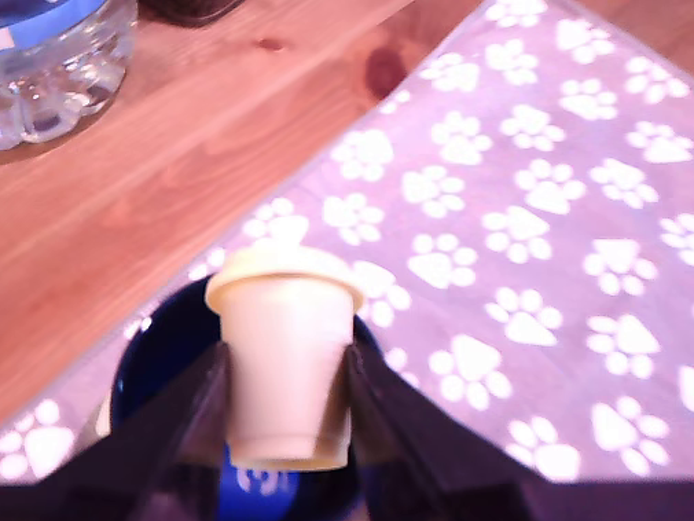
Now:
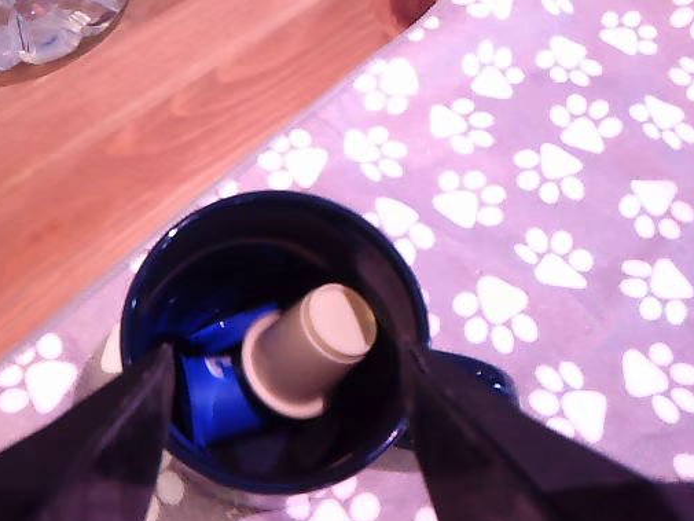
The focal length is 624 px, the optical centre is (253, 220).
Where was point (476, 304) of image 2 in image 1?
[451, 362]
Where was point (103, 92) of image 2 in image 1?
[99, 167]
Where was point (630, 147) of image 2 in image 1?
[593, 208]
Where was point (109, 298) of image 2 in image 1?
[103, 365]
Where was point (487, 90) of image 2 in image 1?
[456, 157]
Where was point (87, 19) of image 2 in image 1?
[85, 101]
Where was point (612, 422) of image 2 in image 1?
[584, 474]
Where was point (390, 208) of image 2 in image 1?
[368, 271]
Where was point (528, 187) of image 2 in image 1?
[497, 248]
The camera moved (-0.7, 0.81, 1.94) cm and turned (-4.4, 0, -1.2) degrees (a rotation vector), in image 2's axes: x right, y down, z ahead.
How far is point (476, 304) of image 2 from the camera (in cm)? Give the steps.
Match in image 1: (451, 362)
Lens distortion: small
Without the rotation = (451, 362) rotated by (4.4, 0, 1.2) degrees = (446, 316)
Parallax in x = 446 − 476 = -30 px
Pixels from centre = 446 − 253 = 193 px
Depth = (focal length × move right − pixels from centre × move ahead) ÷ parallax = (624 × (-0.7) − 193 × 1.94) ÷ (-30) = (-436.8 − 374.42) ÷ (-30) = -811.22 ÷ (-30) = 27.0 cm
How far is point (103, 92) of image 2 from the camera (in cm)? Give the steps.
Match in image 1: (99, 167)
Lens distortion: small
Without the rotation = (99, 167) rotated by (4.4, 0, 1.2) degrees = (99, 115)
Parallax in y = 115 − 92 = 23 px
Pixels from centre = 115 − 220 = -105 px
Depth = (focal length × move down − pixels from centre × move ahead) ÷ parallax = (624 × 0.81 − (-105) × 1.94) ÷ 23 = (505.44 − (-203.7)) ÷ 23 = 709.14 ÷ 23 = 30.8 cm
